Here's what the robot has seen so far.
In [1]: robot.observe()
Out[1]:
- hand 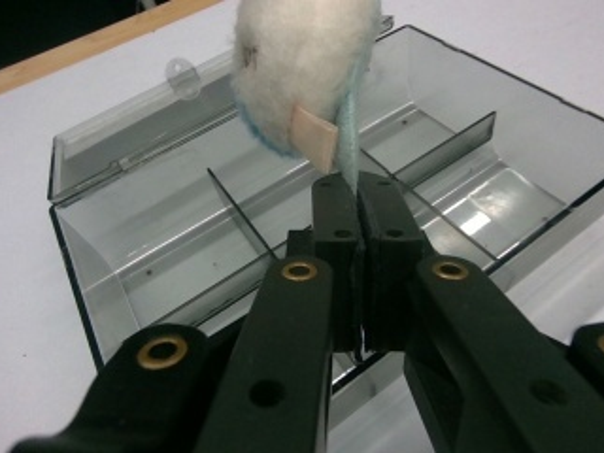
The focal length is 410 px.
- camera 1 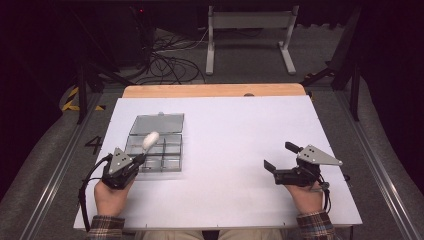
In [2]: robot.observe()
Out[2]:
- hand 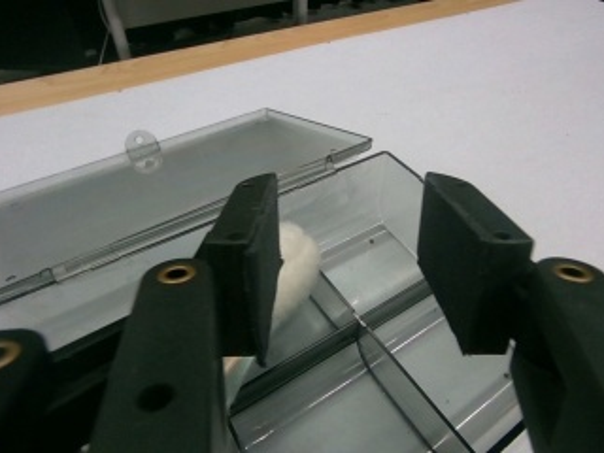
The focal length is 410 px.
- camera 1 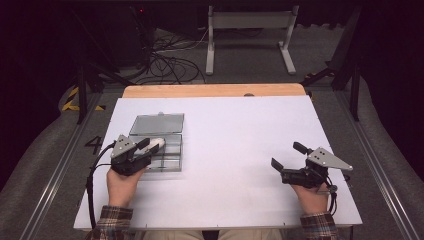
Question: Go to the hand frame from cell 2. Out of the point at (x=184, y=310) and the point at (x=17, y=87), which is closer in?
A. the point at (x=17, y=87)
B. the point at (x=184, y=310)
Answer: B

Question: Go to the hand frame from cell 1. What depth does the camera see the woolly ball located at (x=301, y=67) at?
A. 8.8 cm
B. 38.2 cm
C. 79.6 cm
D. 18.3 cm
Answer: A

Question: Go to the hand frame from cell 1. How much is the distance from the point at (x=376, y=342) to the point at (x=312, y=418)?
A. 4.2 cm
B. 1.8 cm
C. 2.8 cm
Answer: A

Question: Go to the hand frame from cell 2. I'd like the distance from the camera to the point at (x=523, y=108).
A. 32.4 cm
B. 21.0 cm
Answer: A

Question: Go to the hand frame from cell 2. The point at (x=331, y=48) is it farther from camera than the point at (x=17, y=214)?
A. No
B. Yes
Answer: B

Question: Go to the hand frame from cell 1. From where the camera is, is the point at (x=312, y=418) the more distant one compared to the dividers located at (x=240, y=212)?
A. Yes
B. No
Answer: B

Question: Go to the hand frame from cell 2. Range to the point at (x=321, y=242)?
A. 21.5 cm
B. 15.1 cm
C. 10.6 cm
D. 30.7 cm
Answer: A

